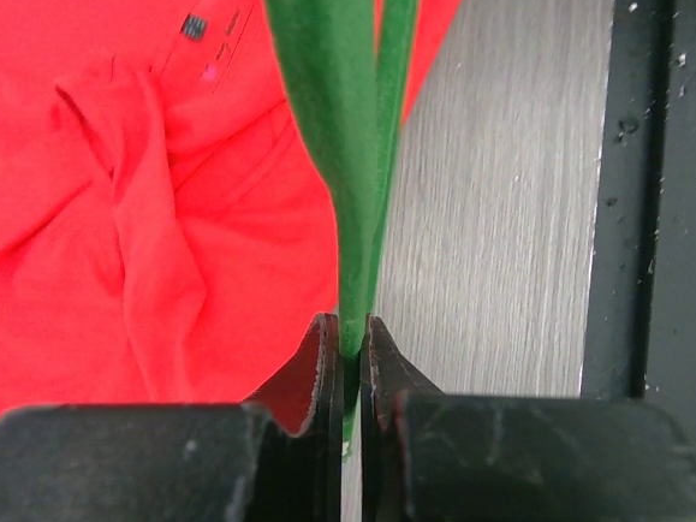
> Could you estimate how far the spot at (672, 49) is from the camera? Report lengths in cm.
roughly 33.4 cm
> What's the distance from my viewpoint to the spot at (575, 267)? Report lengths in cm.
roughly 32.6 cm
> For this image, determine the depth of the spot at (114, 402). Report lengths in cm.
roughly 33.5 cm
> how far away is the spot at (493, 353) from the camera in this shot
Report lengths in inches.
roughly 12.8 in
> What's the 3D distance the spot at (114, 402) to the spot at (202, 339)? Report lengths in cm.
roughly 8.2 cm
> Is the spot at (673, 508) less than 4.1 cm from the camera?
yes
